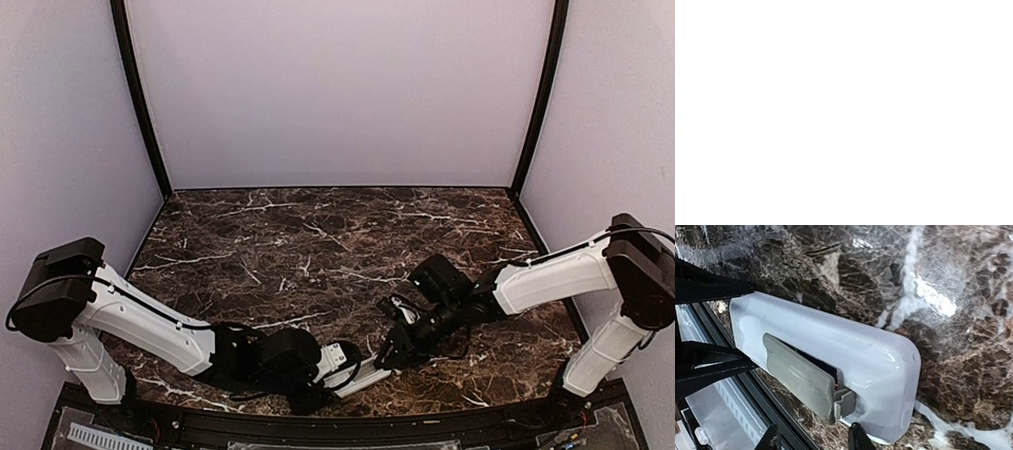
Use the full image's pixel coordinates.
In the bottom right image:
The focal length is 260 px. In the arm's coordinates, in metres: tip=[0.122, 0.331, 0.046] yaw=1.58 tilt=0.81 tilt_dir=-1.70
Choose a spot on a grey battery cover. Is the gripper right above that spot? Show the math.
Grey battery cover: at (799, 378)
Going straight down, the gripper lands at: (828, 424)
Gap right in the picture: about -0.021 m
Gap up in the picture: about 0.011 m
Picture right, in the arm's axes = (cos(yaw), sin(yaw)) = (cos(1.58), sin(1.58)) = (-0.009, 1.000)
Picture up, in the arm's axes = (-sin(yaw), cos(yaw)) = (-1.000, -0.009)
Move = gap right * picture right + gap up * picture up = -0.021 * (-0.009, 1.000) + 0.011 * (-1.000, -0.009) = (-0.011, -0.021) m
Target = tip + move = (0.122, 0.331) + (-0.011, -0.021) = (0.111, 0.310) m
Length of the move = sqrt((-0.011)^2 + (-0.021)^2) = 0.024 m
Lined up (within 0.02 m)? 0.024 >= 0.02, so no
